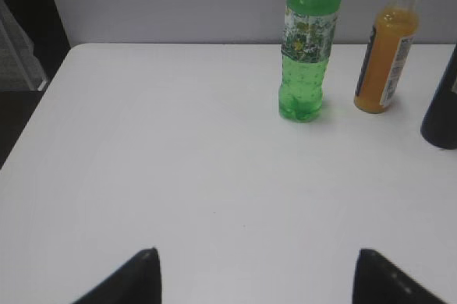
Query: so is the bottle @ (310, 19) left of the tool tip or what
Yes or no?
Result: no
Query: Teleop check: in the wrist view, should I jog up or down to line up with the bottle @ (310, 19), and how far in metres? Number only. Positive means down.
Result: -0.086
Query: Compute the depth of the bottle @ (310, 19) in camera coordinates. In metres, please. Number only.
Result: 0.431
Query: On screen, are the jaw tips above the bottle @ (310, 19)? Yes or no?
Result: no
